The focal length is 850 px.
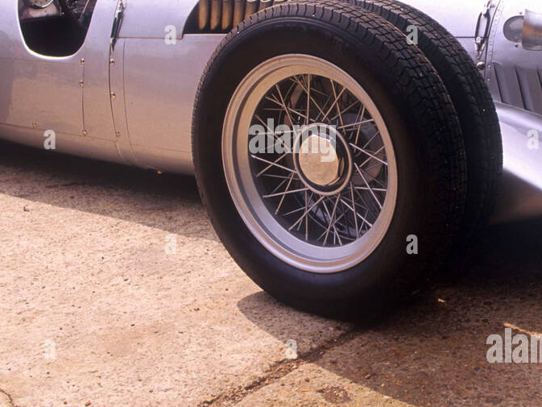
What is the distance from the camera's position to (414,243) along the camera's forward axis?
7.88ft

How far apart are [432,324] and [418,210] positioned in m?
0.47

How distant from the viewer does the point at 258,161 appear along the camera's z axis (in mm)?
2915

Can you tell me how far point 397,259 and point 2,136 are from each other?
3.04 metres

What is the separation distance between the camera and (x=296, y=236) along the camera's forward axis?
9.45 feet

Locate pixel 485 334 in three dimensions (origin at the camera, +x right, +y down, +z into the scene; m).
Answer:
(0.65, 0.40, 2.58)

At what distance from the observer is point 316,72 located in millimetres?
2662

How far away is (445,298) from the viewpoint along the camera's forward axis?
285cm

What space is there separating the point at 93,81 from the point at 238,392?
6.94 ft

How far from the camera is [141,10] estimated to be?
383 centimetres

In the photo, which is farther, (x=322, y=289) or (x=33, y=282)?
(x=33, y=282)

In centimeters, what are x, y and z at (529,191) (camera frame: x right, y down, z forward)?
(83, -4, 271)

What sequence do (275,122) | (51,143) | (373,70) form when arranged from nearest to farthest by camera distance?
1. (373,70)
2. (275,122)
3. (51,143)

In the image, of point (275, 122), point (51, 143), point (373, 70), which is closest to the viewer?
point (373, 70)

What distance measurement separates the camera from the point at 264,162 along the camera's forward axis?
9.56 feet

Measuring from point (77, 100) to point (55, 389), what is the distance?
2.00 metres

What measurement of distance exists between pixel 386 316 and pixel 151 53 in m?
1.72

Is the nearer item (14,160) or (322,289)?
(322,289)

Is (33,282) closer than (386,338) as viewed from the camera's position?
No

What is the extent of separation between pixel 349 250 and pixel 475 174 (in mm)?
457

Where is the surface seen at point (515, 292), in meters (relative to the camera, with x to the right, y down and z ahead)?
(0.83, 0.30, 2.87)

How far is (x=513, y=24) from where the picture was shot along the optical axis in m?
3.04

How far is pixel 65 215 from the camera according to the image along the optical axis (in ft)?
13.0
